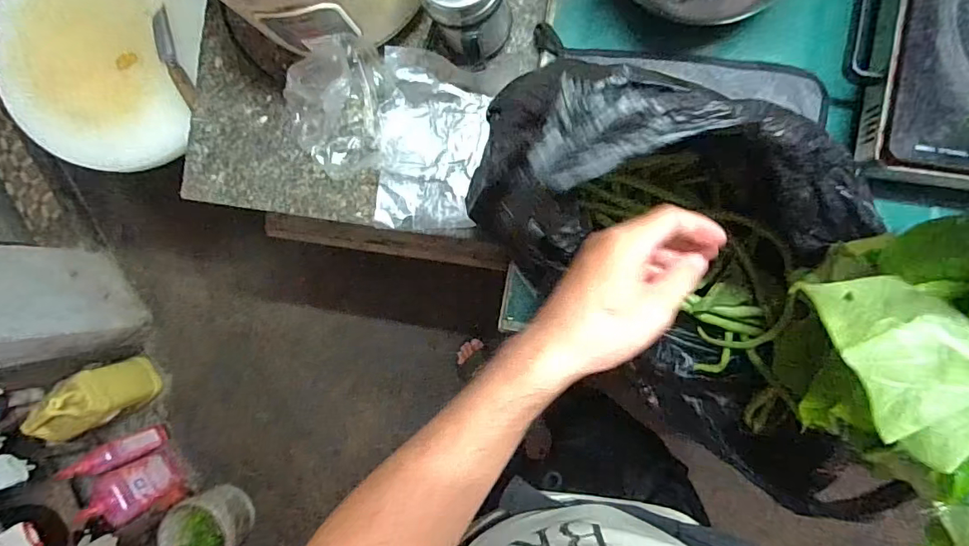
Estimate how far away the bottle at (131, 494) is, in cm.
136.4
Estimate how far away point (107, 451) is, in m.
1.310
